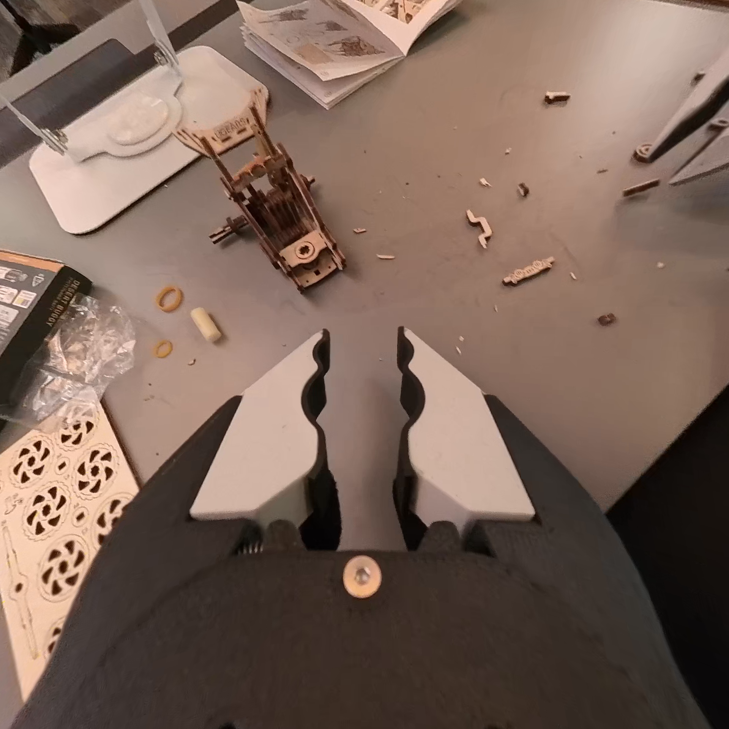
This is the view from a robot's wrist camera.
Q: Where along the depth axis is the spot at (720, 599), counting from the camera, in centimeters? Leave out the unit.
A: 12.4
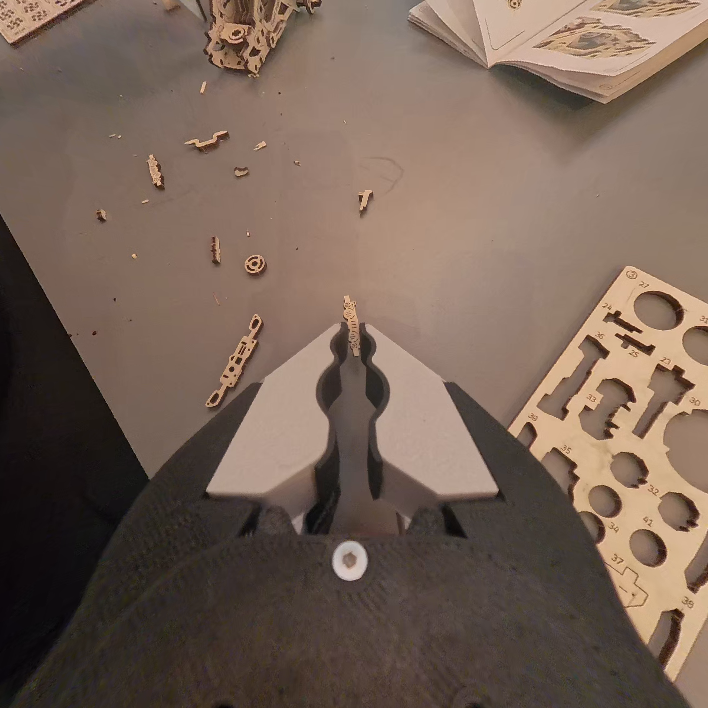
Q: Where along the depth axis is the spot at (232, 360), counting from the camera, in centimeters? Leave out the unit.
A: 16.7
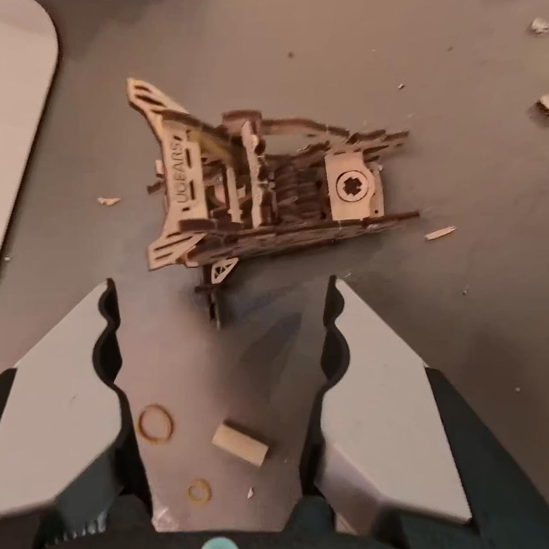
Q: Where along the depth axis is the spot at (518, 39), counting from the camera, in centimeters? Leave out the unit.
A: 17.7
